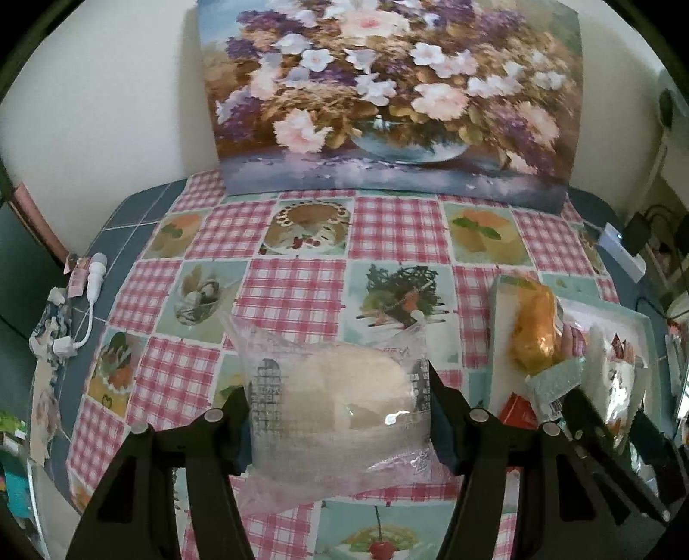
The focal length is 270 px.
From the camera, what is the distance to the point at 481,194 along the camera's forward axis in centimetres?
34.7

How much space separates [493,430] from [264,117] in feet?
1.41

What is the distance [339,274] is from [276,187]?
211mm

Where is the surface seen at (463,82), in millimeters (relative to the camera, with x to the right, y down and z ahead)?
(160, -284, 239)

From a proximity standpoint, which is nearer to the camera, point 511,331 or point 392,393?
point 392,393

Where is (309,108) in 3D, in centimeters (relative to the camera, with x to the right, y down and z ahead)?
(-4.8, -26.4, 30.3)

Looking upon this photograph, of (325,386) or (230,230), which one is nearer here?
(325,386)

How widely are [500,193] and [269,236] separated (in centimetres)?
35.4

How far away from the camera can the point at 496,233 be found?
31.3cm

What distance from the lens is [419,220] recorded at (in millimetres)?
335

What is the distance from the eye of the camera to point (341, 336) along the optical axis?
0.26 metres

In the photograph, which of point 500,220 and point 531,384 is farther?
point 500,220

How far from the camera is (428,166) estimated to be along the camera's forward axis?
1.107ft

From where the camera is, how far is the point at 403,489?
173 millimetres

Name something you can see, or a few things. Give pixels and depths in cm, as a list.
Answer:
- pale round pastry (340, 401): 8.6 cm
- shallow white box (502, 345): 22.5 cm
- checked tablecloth (293, 293): 29.0 cm
- orange-wrapped snack (532, 332): 19.1 cm

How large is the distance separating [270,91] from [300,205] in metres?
0.19

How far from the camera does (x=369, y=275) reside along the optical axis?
0.963 feet

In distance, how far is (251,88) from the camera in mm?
283
